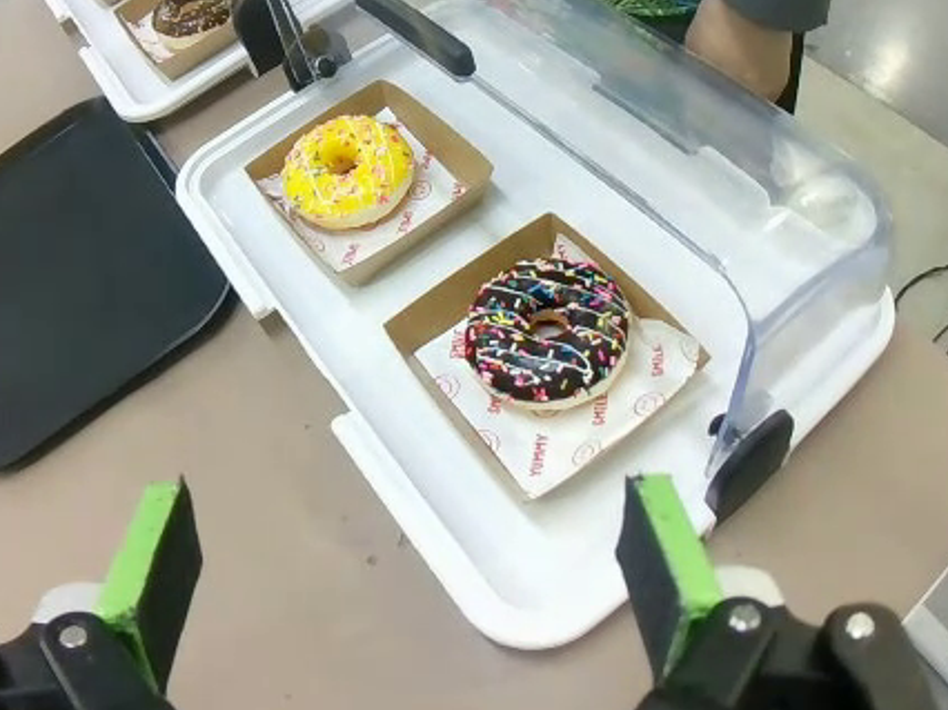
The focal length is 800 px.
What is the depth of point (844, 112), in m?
1.520
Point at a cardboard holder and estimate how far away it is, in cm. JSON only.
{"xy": [472, 170], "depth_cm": 53.7}
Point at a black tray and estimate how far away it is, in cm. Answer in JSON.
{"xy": [67, 277], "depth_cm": 62.1}
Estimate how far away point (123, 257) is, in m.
0.615
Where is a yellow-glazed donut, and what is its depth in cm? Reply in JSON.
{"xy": [348, 170], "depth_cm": 57.4}
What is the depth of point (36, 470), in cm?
51.3
